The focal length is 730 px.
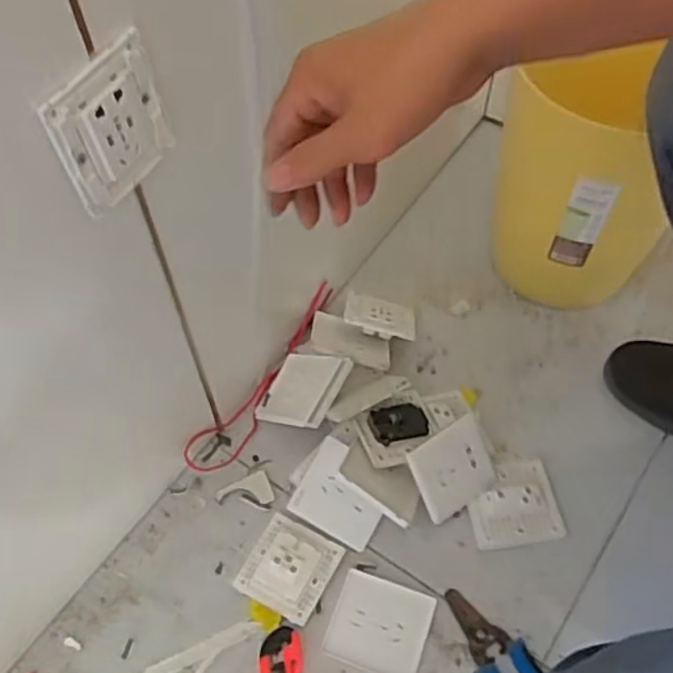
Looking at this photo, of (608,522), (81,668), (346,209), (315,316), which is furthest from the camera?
(315,316)

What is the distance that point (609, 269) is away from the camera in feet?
2.757

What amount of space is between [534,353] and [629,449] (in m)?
0.147

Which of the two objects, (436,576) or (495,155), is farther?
(495,155)

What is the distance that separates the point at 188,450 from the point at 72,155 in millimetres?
387

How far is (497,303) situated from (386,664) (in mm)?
438

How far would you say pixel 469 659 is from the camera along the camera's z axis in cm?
65.5

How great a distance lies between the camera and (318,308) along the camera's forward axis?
85.5 cm

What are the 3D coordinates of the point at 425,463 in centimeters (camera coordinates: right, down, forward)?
(8.6, 12.5, 70.5)

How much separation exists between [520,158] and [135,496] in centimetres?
51.4

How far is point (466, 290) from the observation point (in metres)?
0.899

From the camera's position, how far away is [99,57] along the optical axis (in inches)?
16.60

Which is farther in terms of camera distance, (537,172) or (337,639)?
(537,172)

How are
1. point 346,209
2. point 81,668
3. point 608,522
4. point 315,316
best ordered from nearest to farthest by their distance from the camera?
point 346,209, point 81,668, point 608,522, point 315,316

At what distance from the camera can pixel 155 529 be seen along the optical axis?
730 mm

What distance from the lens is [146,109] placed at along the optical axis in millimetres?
470

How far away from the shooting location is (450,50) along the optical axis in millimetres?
368

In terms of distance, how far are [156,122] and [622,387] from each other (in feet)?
1.821

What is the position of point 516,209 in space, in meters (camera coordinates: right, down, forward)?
(0.189, -0.132, 0.796)

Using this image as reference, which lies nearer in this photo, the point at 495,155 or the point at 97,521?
the point at 97,521

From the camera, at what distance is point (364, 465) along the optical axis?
2.330 feet

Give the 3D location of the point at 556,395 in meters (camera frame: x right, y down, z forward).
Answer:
(0.240, 0.067, 0.811)

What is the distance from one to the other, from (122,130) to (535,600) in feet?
1.793
